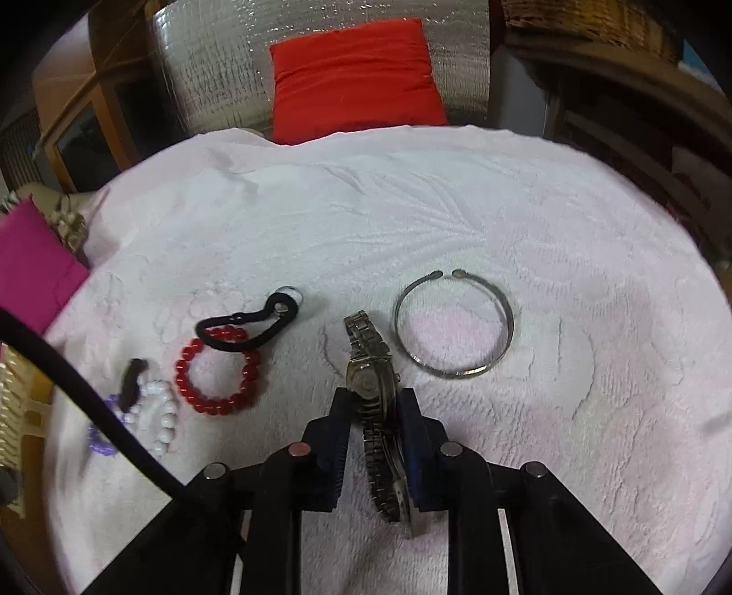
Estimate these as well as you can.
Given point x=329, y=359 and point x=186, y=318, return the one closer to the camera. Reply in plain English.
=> Point x=329, y=359 is closer.
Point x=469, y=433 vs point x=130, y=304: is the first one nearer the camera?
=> Yep
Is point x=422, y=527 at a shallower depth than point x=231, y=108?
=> Yep
